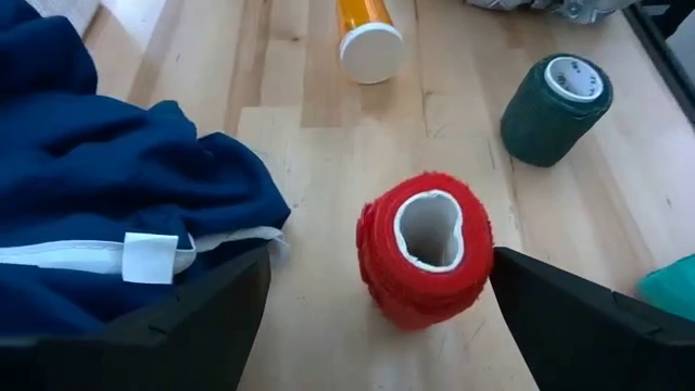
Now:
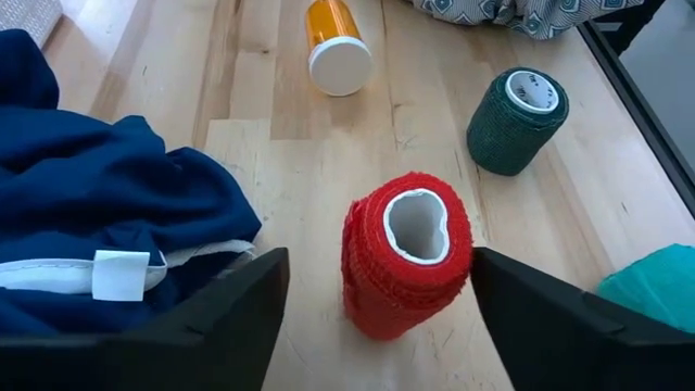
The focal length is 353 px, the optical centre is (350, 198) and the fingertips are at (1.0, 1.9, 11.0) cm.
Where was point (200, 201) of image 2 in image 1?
[230, 187]
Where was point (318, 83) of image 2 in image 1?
[349, 70]
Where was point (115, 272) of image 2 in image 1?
[145, 254]
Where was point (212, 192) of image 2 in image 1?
[242, 179]
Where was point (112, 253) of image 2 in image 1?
[141, 236]
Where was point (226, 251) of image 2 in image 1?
[255, 237]
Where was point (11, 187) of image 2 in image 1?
[52, 170]
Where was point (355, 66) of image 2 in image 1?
[387, 54]
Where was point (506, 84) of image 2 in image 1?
[546, 71]
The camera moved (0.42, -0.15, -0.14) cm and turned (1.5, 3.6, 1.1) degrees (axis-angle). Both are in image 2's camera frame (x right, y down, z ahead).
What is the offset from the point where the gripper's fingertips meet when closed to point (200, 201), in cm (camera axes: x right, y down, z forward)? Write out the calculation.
Same point in image 1: (230, 187)
Lens distortion: small
Corrected for the turn = (230, 187) rotated by (-1.5, -3.6, -1.1) degrees = (205, 199)
Parallax in x = 205 − 200 = 5 px, too small to triangulate
Estimated depth ≈ 16.0 cm
Right of the camera = (x − centre x) × depth / focal length = (200 − 350) × 16.0 / 353 = -6.8 cm
Down from the camera = (y − centre y) × depth / focal length = (201 − 198) × 16.0 / 353 = 0.1 cm
From the fingertips = (right, down, depth) − fingertips = (-6.8, 0.1, 16.0) − (1.0, 1.9, 11.0) = (-7.8, -1.8, 5.0) cm
Between the fingers? no
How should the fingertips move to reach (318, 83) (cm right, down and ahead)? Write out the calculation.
Same point in image 1: (349, 70)
Lens distortion: small
Corrected for the turn = (349, 70) rotated by (-1.5, -3.6, -1.1) degrees = (325, 80)
Parallax in x = 325 − 318 = 7 px, too small to triangulate
Estimated depth ≈ 25.4 cm
Right of the camera = (x − centre x) × depth / focal length = (318 − 350) × 25.4 / 353 = -2.3 cm
Down from the camera = (y − centre y) × depth / focal length = (83 − 198) × 25.4 / 353 = -8.3 cm
From the fingertips = (right, down, depth) − fingertips = (-2.3, -8.3, 25.4) − (1.0, 1.9, 11.0) = (-3.3, -10.2, 14.4) cm
Between the fingers? no
